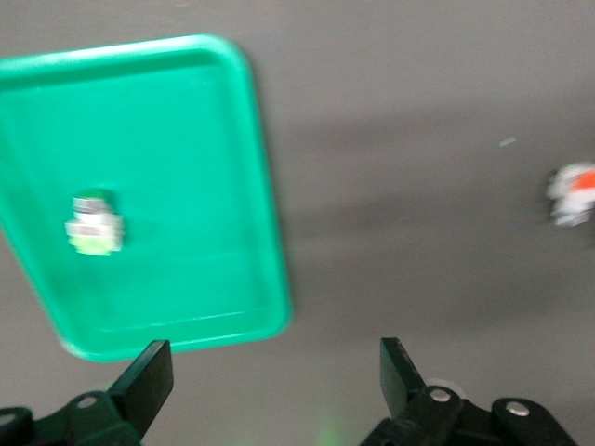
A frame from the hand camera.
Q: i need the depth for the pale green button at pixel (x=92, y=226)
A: ~14.2 in
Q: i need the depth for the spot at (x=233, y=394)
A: ~20.1 in
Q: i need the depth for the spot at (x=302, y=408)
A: ~21.0 in
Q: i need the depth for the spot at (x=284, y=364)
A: ~19.5 in
